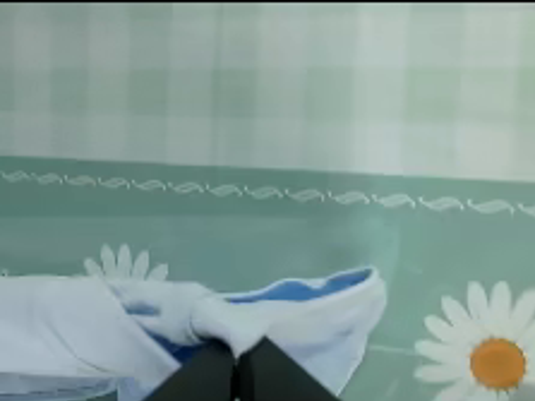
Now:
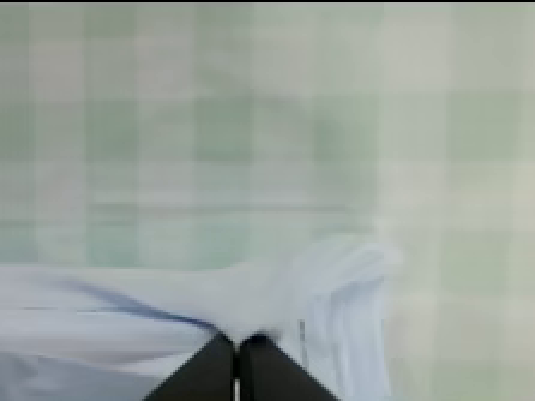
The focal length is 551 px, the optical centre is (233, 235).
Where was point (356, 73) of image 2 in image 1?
out of view
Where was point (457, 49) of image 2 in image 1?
out of view
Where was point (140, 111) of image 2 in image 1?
out of view
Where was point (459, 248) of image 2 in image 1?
out of view
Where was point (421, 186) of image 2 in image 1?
out of view
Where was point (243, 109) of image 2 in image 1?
out of view
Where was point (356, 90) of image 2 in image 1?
out of view
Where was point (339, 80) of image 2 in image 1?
out of view
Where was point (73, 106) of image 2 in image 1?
out of view
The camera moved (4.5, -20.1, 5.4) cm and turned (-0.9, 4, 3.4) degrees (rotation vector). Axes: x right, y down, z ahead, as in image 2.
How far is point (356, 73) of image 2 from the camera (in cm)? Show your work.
In image 1: out of view, so can't triangulate
Depth ≈ 33.8 cm
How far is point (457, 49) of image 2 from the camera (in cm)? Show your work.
In image 1: out of view, so can't triangulate
Depth ≈ 32.3 cm
